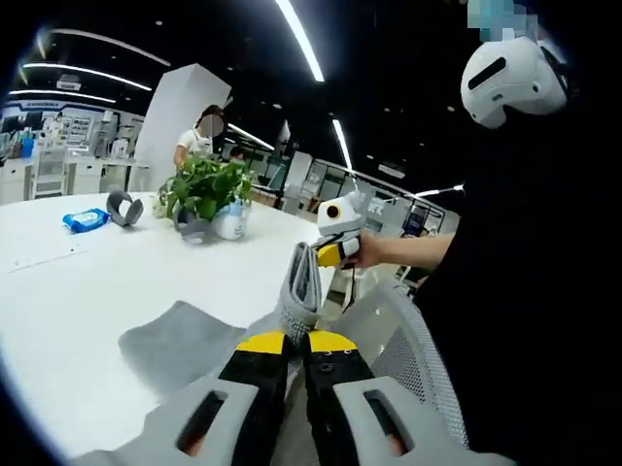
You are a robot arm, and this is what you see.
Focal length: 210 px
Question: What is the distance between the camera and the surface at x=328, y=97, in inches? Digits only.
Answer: 119.2

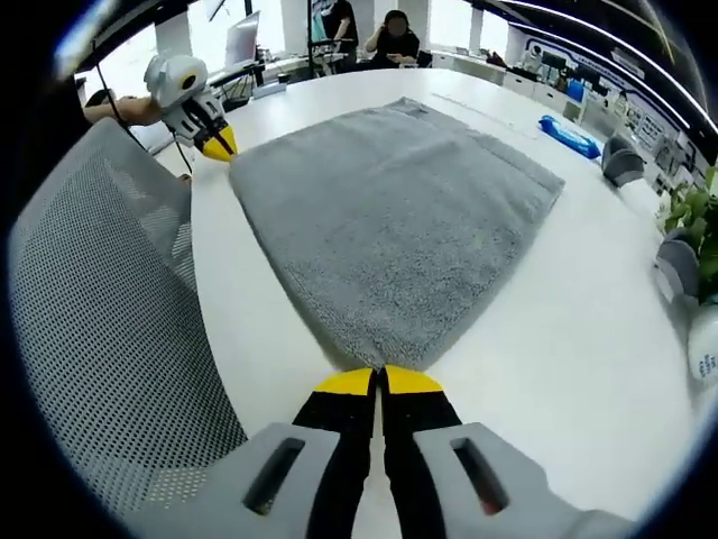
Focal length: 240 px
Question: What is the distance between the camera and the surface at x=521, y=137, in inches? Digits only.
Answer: 13.6

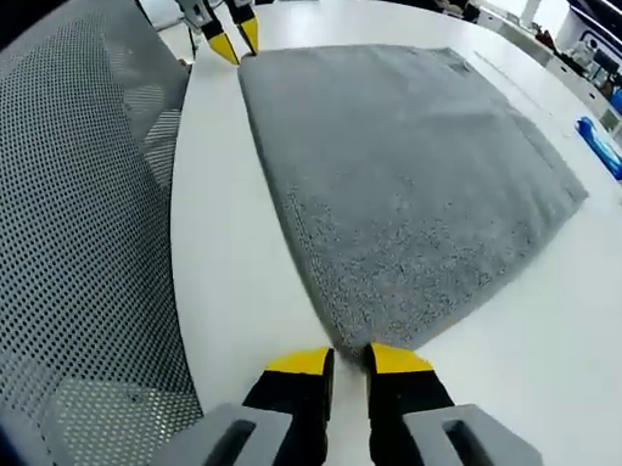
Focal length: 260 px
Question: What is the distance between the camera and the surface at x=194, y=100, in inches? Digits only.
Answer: 9.0

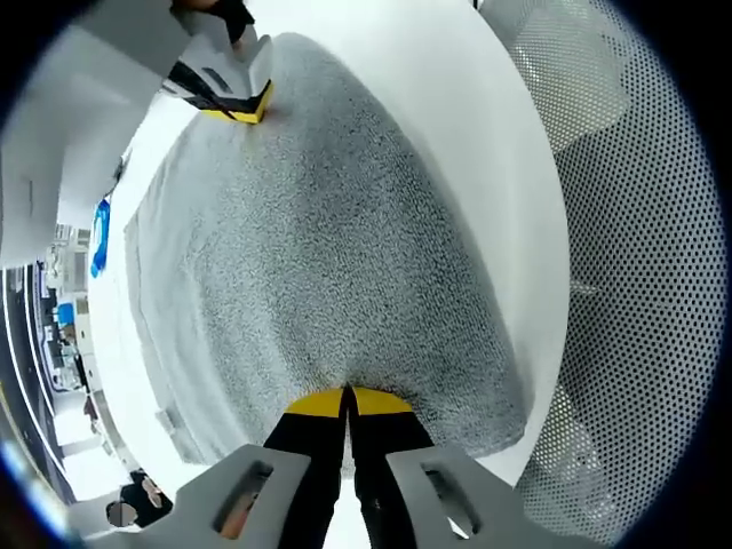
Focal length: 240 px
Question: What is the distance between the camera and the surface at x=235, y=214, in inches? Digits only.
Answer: 5.7

